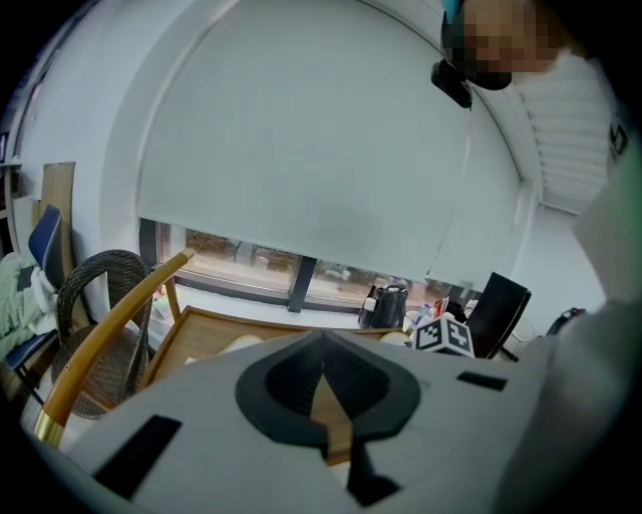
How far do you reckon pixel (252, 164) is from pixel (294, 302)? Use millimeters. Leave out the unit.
704
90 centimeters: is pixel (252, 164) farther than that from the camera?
no
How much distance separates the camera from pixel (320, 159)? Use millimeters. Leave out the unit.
561
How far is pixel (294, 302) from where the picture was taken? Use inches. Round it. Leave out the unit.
32
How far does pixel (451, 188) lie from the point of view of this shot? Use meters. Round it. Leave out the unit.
0.76
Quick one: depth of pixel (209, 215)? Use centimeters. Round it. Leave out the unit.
54
